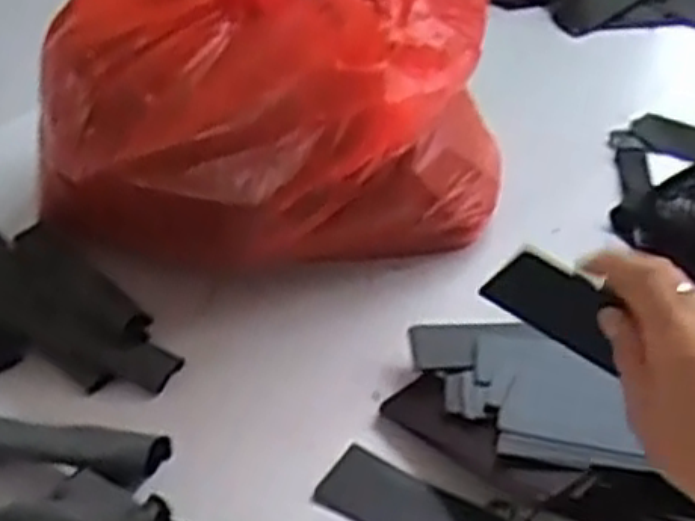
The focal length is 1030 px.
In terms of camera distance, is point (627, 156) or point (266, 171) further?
point (627, 156)

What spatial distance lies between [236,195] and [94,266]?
6.56 inches

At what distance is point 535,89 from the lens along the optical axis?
123.0 centimetres

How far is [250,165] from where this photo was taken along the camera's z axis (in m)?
0.674

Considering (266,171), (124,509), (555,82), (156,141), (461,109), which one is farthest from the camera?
(555,82)

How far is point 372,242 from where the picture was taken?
2.528 feet

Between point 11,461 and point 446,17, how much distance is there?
43.7 centimetres

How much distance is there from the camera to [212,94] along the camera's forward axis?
744mm

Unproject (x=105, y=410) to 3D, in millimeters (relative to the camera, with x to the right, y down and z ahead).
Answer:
(-162, 100, 707)

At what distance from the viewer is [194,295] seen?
2.563 feet

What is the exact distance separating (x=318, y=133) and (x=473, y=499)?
0.249 meters

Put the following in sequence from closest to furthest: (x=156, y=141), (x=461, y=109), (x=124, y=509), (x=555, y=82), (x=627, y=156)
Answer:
(x=124, y=509) < (x=156, y=141) < (x=461, y=109) < (x=627, y=156) < (x=555, y=82)

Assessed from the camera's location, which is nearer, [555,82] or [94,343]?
[94,343]

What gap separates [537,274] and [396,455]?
0.188 metres

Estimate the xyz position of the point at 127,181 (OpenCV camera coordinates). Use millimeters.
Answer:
(-149, -54, 711)

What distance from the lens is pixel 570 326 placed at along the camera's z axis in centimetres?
55.0

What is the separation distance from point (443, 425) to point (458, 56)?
28.5 cm

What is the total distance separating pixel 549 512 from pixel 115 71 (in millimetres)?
412

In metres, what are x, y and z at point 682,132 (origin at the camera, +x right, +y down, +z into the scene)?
(0.318, -0.122, 0.954)

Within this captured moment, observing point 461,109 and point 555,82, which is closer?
point 461,109

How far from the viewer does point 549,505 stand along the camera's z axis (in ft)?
1.969

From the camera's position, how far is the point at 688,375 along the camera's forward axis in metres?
0.472

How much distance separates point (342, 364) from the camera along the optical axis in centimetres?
73.9
